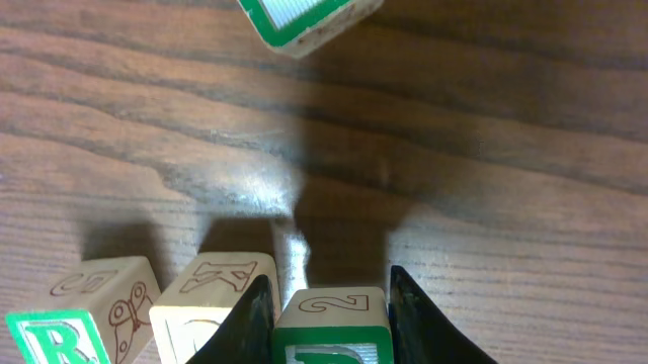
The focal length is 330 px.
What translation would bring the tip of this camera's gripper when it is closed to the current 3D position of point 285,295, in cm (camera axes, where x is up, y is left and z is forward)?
(-0.8, 1.3, 2.8)

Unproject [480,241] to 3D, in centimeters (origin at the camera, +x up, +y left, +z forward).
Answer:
(-2.0, -5.3, 10.8)

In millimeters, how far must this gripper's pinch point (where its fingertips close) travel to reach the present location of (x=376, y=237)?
30

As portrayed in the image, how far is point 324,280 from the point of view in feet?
0.39

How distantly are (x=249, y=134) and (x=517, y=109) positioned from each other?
0.08m

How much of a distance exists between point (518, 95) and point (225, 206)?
0.10 m

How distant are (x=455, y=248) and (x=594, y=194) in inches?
1.75

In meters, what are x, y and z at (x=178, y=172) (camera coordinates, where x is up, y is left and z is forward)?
(0.003, 0.049, 0.112)

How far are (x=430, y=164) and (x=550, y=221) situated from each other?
4.3cm

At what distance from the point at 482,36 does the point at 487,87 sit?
0.01 meters

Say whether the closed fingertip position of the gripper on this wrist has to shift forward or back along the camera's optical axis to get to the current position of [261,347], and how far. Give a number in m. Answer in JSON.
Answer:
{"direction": "back", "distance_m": 0.018}

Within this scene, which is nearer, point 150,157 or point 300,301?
point 300,301

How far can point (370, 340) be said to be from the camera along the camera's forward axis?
76mm

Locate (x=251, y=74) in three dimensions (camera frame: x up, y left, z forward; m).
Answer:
(0.032, 0.021, 0.100)

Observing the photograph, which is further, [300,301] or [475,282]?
[475,282]

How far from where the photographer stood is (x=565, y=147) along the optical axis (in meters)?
0.10

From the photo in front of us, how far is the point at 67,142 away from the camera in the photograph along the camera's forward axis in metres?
0.11

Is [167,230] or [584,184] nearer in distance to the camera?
[584,184]

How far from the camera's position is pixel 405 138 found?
10.1cm

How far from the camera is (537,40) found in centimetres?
8.9

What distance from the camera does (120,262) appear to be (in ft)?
0.40

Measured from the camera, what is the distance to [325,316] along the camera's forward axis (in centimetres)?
8.1

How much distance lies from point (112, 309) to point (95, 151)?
0.176 ft

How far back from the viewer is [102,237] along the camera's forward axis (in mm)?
123

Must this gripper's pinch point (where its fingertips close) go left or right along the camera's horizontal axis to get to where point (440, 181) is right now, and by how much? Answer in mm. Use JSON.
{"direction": "right", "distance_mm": 38}
